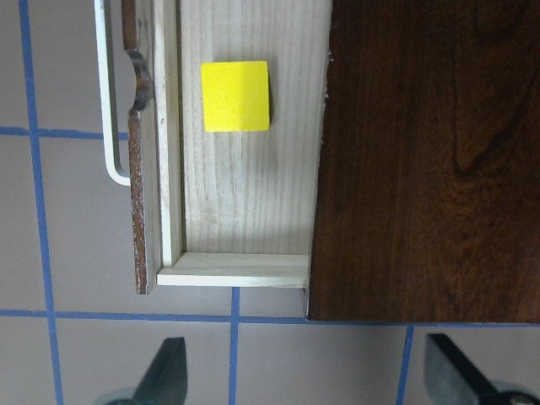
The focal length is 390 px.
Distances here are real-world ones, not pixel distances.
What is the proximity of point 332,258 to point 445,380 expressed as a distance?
0.509 feet

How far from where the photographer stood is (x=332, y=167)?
265 mm

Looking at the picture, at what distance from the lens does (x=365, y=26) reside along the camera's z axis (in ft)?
0.801

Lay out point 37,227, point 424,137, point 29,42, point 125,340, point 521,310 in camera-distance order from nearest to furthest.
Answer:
1. point 424,137
2. point 521,310
3. point 29,42
4. point 37,227
5. point 125,340

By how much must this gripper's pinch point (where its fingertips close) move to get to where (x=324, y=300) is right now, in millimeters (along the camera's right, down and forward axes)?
(26, 14, 129)

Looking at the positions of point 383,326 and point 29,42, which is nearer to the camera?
point 29,42

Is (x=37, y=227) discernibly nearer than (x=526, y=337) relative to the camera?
Yes

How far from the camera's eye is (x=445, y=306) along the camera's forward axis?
0.295m

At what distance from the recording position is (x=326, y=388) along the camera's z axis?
0.558 m

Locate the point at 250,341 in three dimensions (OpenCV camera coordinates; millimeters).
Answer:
(-30, 187, 534)

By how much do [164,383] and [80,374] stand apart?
0.513 meters

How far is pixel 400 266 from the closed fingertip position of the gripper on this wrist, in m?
0.149

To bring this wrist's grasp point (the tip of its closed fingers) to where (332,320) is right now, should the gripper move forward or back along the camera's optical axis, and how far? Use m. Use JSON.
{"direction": "forward", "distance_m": 0.135}

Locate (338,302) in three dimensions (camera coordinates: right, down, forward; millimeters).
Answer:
(49, 73, 291)

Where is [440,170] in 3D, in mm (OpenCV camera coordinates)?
(115, -23, 269)

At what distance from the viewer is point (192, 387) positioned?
21.65 inches

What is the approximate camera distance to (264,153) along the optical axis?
0.348 metres

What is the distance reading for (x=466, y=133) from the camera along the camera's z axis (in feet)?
0.864

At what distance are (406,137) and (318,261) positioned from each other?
104mm

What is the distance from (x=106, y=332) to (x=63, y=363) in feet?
0.256

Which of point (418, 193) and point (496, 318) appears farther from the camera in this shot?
point (496, 318)

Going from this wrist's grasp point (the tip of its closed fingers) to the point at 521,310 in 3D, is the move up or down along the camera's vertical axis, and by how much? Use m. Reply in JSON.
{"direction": "down", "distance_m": 0.024}

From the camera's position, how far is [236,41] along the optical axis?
1.067 ft

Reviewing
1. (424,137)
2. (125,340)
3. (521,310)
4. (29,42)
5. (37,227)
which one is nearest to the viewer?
(424,137)

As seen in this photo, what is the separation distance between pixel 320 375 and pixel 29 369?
1.323 feet

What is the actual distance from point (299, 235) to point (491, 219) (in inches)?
6.26

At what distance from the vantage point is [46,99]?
0.451 meters
